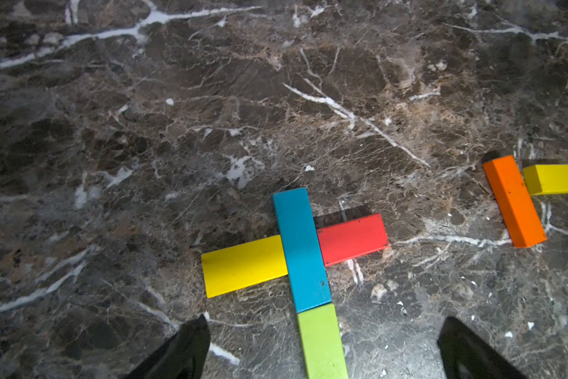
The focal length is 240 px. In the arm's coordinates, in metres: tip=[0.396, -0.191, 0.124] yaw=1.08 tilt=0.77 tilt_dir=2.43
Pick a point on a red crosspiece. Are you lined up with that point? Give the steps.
Red crosspiece: pixel (352, 239)
Going straight down, the gripper lands at: (295, 299)
Gap right in the picture ≈ 0.048 m
Gap up in the picture ≈ 0.042 m
Picture right, in the arm's axes = (cos(yaw), sin(yaw)) = (cos(1.08), sin(1.08)) = (0.471, 0.882)
Picture up, in the arm's axes = (-sin(yaw), cos(yaw)) = (-0.882, 0.471)
Move = gap right * picture right + gap up * picture up = 0.048 * (0.471, 0.882) + 0.042 * (-0.882, 0.471) = (-0.014, 0.062) m
Target = tip + move = (0.396, -0.191) + (-0.014, 0.062) = (0.382, -0.129) m
Length of the move = sqrt((-0.014)^2 + 0.062^2) = 0.064 m
Lined up (within 0.02 m)? 0.064 >= 0.02, so no
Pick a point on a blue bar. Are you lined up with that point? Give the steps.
Blue bar: pixel (302, 248)
Going straight down, the gripper lands at: (295, 299)
Gap right in the picture ≈ 0.005 m
Gap up in the picture ≈ 0.035 m
Picture right, in the arm's axes = (cos(yaw), sin(yaw)) = (cos(1.08), sin(1.08)) = (0.471, 0.882)
Picture up, in the arm's axes = (-sin(yaw), cos(yaw)) = (-0.882, 0.471)
Move = gap right * picture right + gap up * picture up = 0.005 * (0.471, 0.882) + 0.035 * (-0.882, 0.471) = (-0.029, 0.021) m
Target = tip + move = (0.396, -0.191) + (-0.029, 0.021) = (0.367, -0.170) m
Length of the move = sqrt((-0.029)^2 + 0.021^2) = 0.036 m
Lined up (within 0.02 m)? 0.036 >= 0.02, so no
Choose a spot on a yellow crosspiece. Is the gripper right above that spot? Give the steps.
Yellow crosspiece: pixel (243, 265)
Going straight down, the gripper lands at: (295, 299)
Gap right in the picture ≈ -0.040 m
Gap up in the picture ≈ 0.023 m
Picture right, in the arm's axes = (cos(yaw), sin(yaw)) = (cos(1.08), sin(1.08)) = (0.471, 0.882)
Picture up, in the arm's axes = (-sin(yaw), cos(yaw)) = (-0.882, 0.471)
Move = gap right * picture right + gap up * picture up = -0.040 * (0.471, 0.882) + 0.023 * (-0.882, 0.471) = (-0.039, -0.024) m
Target = tip + move = (0.396, -0.191) + (-0.039, -0.024) = (0.357, -0.215) m
Length of the move = sqrt((-0.039)^2 + (-0.024)^2) = 0.046 m
Lined up (within 0.02 m)? 0.046 >= 0.02, so no
